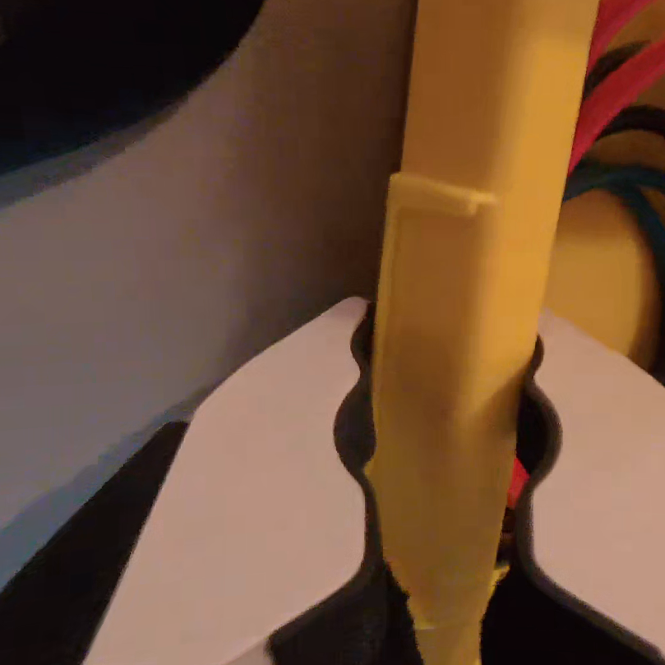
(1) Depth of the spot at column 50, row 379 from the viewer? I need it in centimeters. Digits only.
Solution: 12.3
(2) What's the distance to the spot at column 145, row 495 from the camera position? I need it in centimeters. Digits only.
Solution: 8.7
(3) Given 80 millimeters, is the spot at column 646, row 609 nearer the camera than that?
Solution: Yes
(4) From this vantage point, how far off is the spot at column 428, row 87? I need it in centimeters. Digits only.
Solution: 10.5
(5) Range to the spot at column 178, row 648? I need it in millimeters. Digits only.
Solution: 68
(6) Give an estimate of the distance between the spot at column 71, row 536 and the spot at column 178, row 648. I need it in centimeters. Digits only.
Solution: 2.2
